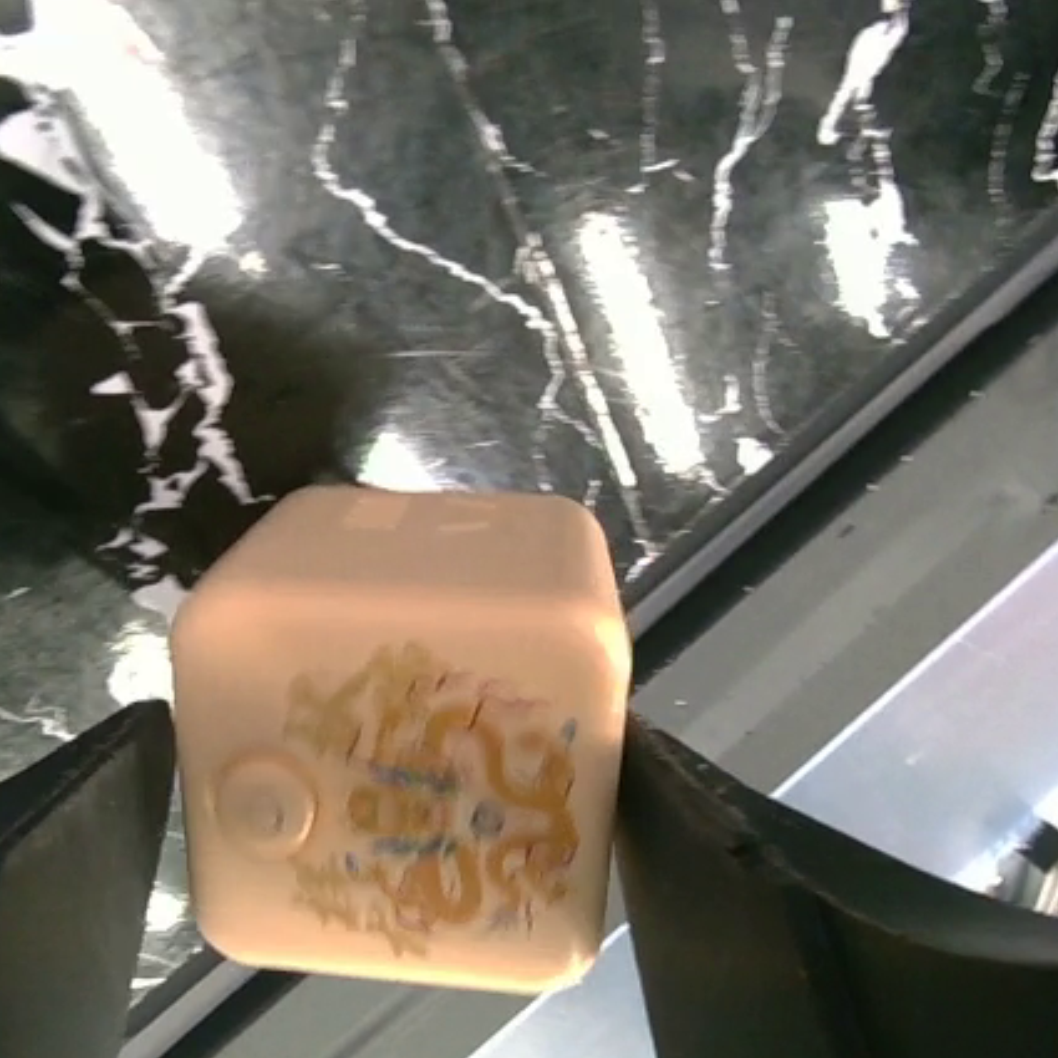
- the beige cube plug grasp width: 0.05 m
